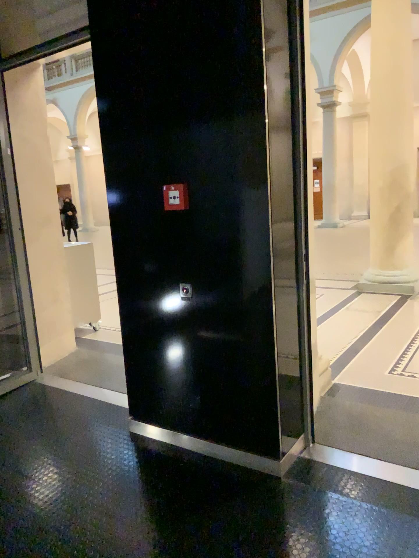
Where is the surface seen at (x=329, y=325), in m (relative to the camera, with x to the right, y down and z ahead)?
(1.25, 0.54, 4.82)

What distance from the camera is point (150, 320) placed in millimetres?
2734

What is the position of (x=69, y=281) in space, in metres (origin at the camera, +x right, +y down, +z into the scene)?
(-1.47, 0.09, 4.94)

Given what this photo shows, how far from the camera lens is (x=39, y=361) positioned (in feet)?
13.6

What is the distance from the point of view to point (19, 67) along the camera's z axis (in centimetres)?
367

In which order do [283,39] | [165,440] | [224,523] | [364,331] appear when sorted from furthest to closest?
1. [364,331]
2. [165,440]
3. [283,39]
4. [224,523]

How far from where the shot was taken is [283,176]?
91.5 inches

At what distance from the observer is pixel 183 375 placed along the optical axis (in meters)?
2.68

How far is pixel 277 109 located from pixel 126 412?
2147 millimetres

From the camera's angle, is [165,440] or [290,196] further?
[165,440]

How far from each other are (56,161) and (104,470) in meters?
2.96

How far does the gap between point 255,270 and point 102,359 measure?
8.22 feet

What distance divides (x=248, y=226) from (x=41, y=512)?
1.75 meters

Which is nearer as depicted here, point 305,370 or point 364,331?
point 305,370

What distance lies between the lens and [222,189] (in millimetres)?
2303

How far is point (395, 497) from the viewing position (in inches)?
86.4

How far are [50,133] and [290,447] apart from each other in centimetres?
342

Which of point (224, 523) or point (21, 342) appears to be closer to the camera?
point (224, 523)

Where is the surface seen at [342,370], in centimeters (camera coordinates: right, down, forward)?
(106, 78, 370)

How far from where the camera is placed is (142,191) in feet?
8.46

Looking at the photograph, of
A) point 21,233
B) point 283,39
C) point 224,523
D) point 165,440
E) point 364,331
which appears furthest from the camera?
point 364,331

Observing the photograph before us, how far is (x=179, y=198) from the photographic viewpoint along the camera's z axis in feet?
8.00

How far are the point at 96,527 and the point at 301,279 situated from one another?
168 cm
